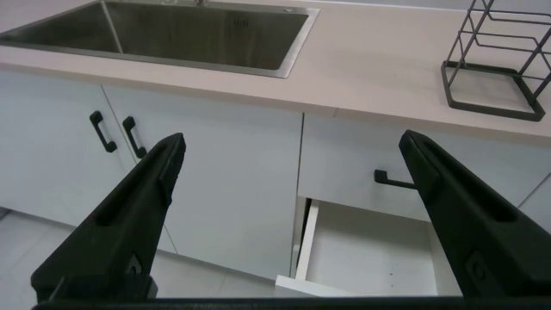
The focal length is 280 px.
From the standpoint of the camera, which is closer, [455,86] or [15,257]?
[455,86]

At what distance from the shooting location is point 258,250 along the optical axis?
0.793m

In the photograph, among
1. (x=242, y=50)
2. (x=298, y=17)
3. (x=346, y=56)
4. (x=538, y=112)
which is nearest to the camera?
(x=538, y=112)

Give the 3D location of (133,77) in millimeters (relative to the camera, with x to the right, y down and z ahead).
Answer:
(-248, -145, 493)

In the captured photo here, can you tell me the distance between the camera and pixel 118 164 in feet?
2.291

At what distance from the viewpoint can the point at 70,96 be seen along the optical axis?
1.902 feet

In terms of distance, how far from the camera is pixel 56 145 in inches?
28.21

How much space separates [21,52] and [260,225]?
64.6 cm

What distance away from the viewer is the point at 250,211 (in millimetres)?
682

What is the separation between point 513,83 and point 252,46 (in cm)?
64.7

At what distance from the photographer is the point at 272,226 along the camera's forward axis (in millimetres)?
699

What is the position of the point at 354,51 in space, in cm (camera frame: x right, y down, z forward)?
(16.9, -23.0, 59.1)

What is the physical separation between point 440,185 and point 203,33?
0.916 m

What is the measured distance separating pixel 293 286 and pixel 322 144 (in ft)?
0.810

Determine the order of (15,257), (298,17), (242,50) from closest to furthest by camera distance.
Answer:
(298,17) < (242,50) < (15,257)

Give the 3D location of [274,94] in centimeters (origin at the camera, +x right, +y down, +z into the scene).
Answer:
(0.0, -10.5, 45.0)

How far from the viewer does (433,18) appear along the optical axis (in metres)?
0.755

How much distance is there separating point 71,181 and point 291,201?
0.663 meters

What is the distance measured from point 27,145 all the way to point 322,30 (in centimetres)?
84.1

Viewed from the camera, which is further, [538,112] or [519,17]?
[519,17]

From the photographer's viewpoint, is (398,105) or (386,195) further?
(386,195)

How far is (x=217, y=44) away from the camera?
885mm

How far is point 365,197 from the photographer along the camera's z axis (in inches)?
21.84
